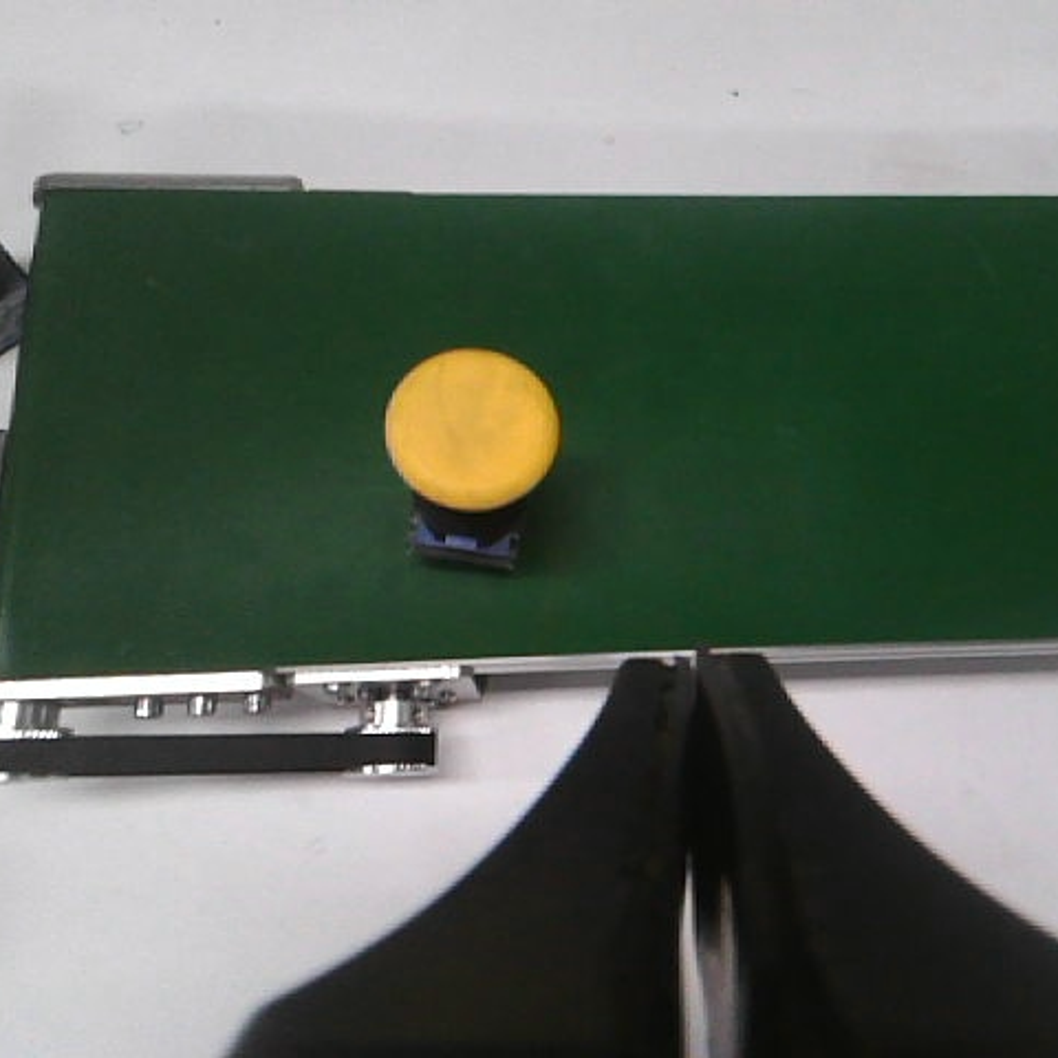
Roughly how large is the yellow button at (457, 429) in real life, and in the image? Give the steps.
Physical span ≈ 4.0 cm
Edge pixels: (386, 429), (558, 429)
Span in the image = 558 − 386 = 172 px
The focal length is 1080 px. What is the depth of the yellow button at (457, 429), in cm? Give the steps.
Distance from the camera = focal length × physical span / span in the image = 1080 × 4.0 / 172 = 25.1 cm
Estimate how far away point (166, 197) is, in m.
0.329
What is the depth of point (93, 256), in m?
0.322
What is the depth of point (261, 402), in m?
0.315
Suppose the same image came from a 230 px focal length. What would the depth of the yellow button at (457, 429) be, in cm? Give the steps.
Distance from the camera = focal length × physical span / span in the image = 230 × 4.0 / 172 = 5.3 cm
